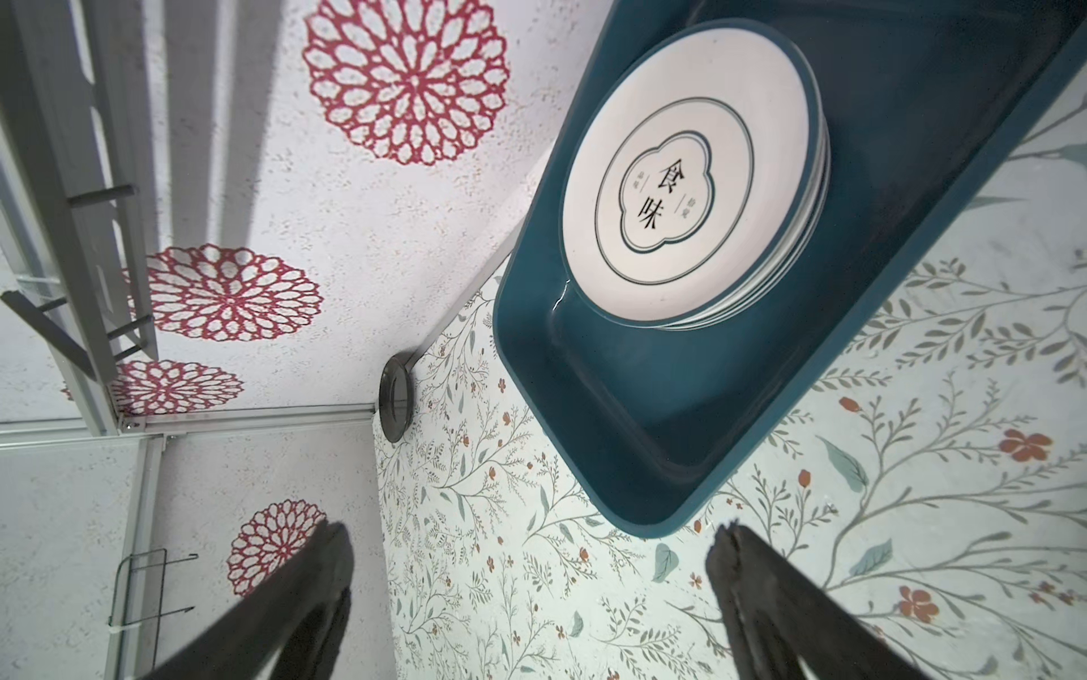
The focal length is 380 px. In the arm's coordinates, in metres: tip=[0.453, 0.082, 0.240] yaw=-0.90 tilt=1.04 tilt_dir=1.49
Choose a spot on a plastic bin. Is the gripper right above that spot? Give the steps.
Plastic bin: pixel (677, 412)
Where the gripper would land: (817, 457)
Gap right in the picture ≈ -0.088 m
Gap up in the picture ≈ 0.023 m
Picture right, in the arm's axes = (cos(yaw), sin(yaw)) = (cos(-0.90), sin(-0.90)) = (0.622, -0.783)
Picture up, in the arm's axes = (-sin(yaw), cos(yaw)) = (0.783, 0.622)
Move = gap right · picture right + gap up · picture up = -0.088 · (0.622, -0.783) + 0.023 · (0.783, 0.622) = (-0.037, 0.083) m
Goal = tip + move = (0.453, 0.082) + (-0.037, 0.083) = (0.416, 0.165) m
Length of the move = √((-0.037)² + 0.083²) = 0.091 m
Lined up (within 0.02 m)? 0.091 ≥ 0.02, so no
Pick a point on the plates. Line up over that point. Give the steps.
Plates: pixel (688, 176)
Where the gripper would land: (817, 457)
Gap right in the picture ≈ -0.040 m
Gap up in the picture ≈ 0.171 m
Picture right, in the arm's axes = (cos(yaw), sin(yaw)) = (cos(-0.90), sin(-0.90)) = (0.622, -0.783)
Picture up, in the arm's axes = (-sin(yaw), cos(yaw)) = (0.783, 0.622)
Move = gap right · picture right + gap up · picture up = -0.040 · (0.622, -0.783) + 0.171 · (0.783, 0.622) = (0.109, 0.138) m
Goal = tip + move = (0.453, 0.082) + (0.109, 0.138) = (0.562, 0.220) m
Length of the move = √(0.109² + 0.138²) = 0.176 m
Lined up to begin with (within 0.02 m)? 0.176 ≥ 0.02, so no
